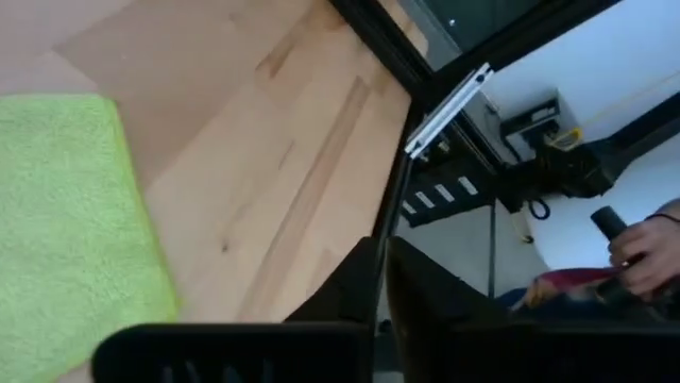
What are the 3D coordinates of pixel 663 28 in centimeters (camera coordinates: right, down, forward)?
(200.9, -104.1, 214.0)

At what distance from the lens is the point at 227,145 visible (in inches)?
10.81

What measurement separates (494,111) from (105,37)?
10.679ft

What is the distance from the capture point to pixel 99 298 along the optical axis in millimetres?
188

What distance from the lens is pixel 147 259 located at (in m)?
0.211

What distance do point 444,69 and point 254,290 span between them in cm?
39.1

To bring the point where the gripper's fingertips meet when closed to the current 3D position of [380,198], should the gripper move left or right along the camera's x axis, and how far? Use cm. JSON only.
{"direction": "right", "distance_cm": 3.3}

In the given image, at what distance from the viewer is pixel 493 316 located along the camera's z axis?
60 mm

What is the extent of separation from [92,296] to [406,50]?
18.73 inches

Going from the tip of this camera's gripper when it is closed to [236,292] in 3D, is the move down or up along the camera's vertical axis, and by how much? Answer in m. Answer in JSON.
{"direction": "down", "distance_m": 0.050}

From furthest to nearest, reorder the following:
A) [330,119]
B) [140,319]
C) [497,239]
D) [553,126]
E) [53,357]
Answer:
[553,126] > [497,239] > [330,119] > [140,319] > [53,357]

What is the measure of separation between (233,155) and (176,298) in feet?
0.377

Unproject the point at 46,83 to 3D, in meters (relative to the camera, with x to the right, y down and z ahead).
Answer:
(-0.176, -0.066, 0.202)

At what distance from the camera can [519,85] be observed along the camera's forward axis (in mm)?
2792

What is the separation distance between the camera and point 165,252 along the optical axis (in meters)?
0.219

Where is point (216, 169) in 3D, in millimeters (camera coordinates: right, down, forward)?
(-96, -19, 262)

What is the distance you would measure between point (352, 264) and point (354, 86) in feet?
1.223

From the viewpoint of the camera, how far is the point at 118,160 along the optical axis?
0.214 metres

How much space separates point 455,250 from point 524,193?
1.397 m

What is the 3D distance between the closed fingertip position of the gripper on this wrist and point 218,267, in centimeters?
16.5

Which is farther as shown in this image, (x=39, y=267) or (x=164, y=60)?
(x=164, y=60)

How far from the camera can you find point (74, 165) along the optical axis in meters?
0.199

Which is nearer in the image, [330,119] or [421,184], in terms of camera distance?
[330,119]

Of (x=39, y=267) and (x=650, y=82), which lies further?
(x=650, y=82)

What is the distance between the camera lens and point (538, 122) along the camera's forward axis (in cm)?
279.4

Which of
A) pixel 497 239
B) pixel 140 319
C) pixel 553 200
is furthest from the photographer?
pixel 497 239

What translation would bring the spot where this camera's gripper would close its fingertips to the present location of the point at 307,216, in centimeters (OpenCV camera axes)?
(-4.2, 0.1, 20.0)
